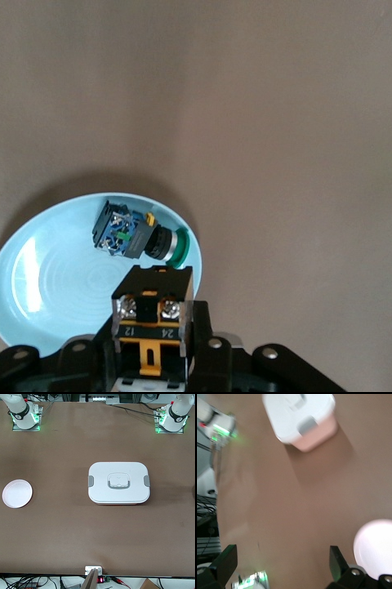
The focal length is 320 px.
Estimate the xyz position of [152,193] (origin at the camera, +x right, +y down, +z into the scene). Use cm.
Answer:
(-3.9, -0.2, 28.0)

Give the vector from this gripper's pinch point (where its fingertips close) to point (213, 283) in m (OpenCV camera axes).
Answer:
(0.037, 0.033, 0.187)

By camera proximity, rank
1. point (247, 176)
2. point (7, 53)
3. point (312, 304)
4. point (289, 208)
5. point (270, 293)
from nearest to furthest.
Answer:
point (7, 53) → point (247, 176) → point (289, 208) → point (270, 293) → point (312, 304)

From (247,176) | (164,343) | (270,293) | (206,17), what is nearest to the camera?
(164,343)

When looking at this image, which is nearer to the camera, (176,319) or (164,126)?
(176,319)

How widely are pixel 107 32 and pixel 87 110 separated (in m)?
0.056

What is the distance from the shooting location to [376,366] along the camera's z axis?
58.2 centimetres

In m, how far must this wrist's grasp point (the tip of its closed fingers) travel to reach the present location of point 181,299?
0.050

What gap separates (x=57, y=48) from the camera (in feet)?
0.695

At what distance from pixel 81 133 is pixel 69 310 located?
0.543ft

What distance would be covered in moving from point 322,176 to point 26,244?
0.982 ft

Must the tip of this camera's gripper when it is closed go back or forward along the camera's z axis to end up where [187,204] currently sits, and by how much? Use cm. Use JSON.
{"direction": "forward", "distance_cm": 13.6}

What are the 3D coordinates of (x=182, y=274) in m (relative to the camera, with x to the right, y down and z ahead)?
(-0.006, 0.036, 0.143)

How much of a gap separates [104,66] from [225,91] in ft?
0.332

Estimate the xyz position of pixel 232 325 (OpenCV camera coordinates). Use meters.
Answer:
(0.044, 0.159, 0.388)

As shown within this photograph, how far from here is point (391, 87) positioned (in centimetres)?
34.2

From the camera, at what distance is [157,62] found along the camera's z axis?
24.1 centimetres

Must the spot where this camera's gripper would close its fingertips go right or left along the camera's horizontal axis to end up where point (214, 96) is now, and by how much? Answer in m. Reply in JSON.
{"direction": "right", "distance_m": 0.033}

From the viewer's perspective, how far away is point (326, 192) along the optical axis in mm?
364

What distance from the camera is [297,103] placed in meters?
0.304

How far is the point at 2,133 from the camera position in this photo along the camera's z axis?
21.7cm

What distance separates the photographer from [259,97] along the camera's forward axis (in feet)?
0.940

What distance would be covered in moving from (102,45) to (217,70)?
93 millimetres

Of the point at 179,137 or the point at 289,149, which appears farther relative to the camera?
the point at 289,149

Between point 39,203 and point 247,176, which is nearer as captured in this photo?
point 39,203

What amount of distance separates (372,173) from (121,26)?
1.053 feet

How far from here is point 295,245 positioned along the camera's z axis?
377 millimetres
